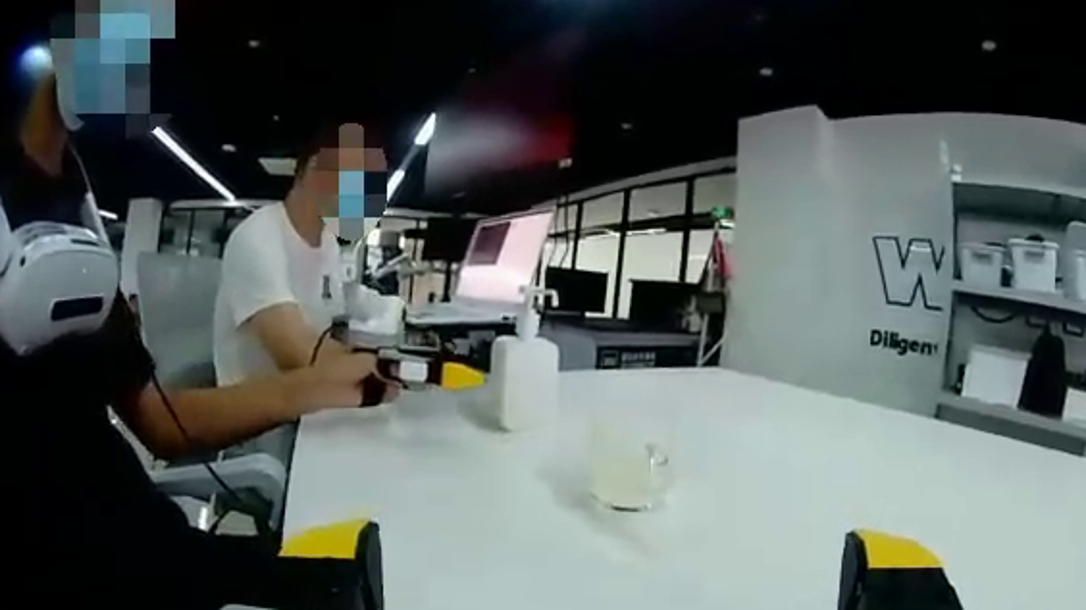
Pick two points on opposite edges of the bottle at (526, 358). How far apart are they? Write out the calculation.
Real size ≈ 8.9 cm
Edges: (491, 358), (557, 358)
Size in pixels = 557 - 491 = 66 px
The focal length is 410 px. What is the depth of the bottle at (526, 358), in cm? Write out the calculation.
Depth = focal length · real size / size in pixels = 410 · 8.9 / 66 = 55.3 cm
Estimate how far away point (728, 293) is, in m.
2.916
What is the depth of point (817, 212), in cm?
242.8
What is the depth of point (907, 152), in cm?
189.7
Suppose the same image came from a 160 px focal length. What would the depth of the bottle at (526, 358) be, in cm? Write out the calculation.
Depth = focal length · real size / size in pixels = 160 · 8.9 / 66 = 21.6 cm
